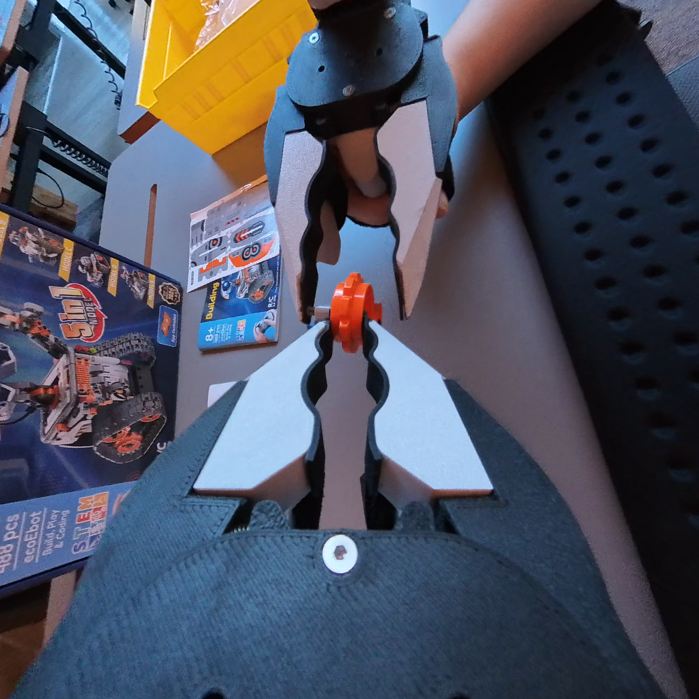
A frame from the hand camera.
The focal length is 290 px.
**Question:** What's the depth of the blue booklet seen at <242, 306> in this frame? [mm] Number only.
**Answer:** 353

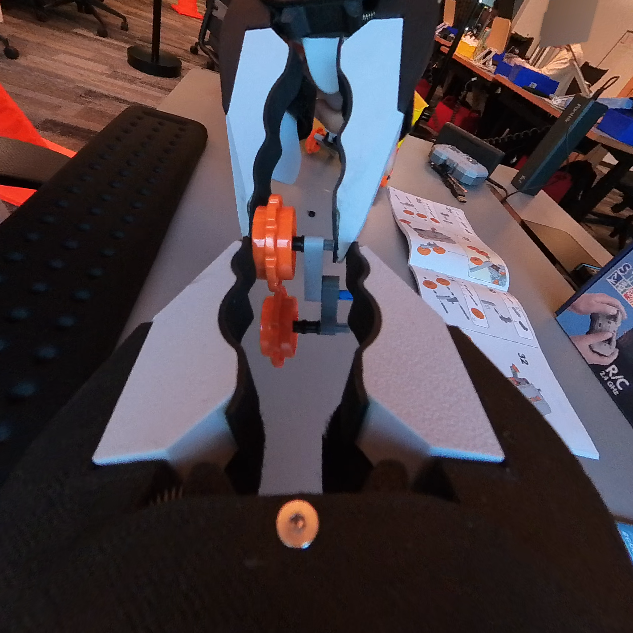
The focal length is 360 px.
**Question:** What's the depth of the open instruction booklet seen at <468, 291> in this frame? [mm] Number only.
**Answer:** 384

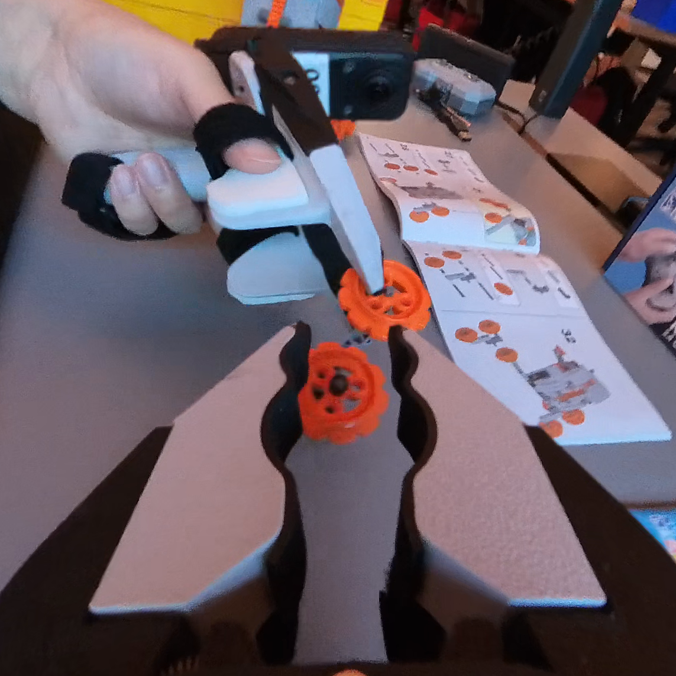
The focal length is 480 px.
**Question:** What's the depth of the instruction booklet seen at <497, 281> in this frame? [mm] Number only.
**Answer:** 342

